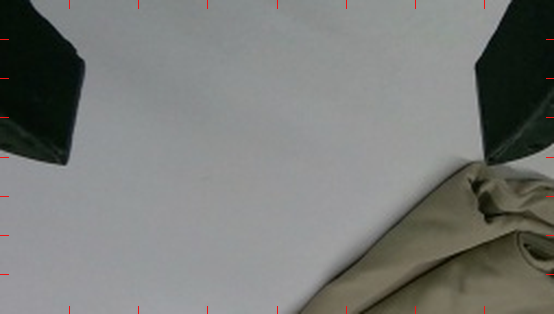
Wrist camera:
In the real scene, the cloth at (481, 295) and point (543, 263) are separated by 4.0 centimeters, point to point.
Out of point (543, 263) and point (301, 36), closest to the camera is point (301, 36).
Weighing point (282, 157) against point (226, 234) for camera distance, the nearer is point (282, 157).
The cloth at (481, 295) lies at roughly 24.2 centimeters from the camera.
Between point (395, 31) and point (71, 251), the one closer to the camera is point (395, 31).
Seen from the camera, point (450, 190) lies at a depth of 22.0 centimeters.
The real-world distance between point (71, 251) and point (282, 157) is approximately 13.8 centimeters.
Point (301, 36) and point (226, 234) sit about 12.7 centimeters from each other.
